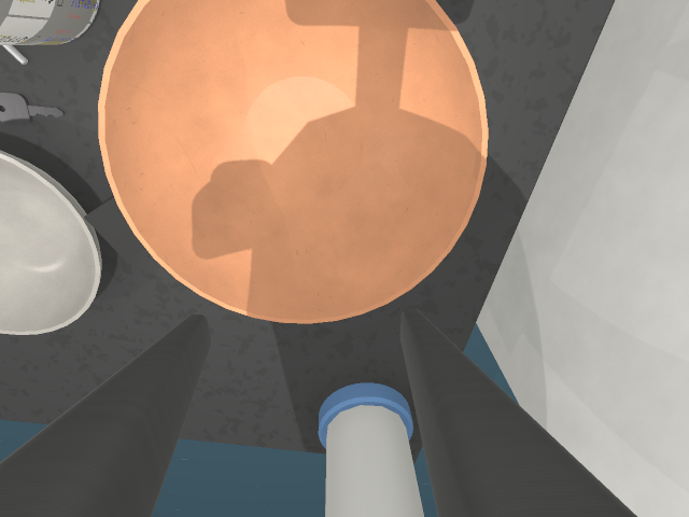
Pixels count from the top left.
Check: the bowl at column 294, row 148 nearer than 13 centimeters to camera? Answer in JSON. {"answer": false}
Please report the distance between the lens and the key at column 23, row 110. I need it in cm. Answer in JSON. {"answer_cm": 25.9}
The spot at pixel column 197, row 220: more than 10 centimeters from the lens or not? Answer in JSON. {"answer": true}
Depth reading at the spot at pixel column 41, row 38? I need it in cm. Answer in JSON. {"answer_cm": 21.3}
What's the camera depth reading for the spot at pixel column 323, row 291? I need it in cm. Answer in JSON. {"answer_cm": 27.6}
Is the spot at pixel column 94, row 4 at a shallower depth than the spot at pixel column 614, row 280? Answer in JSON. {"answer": true}
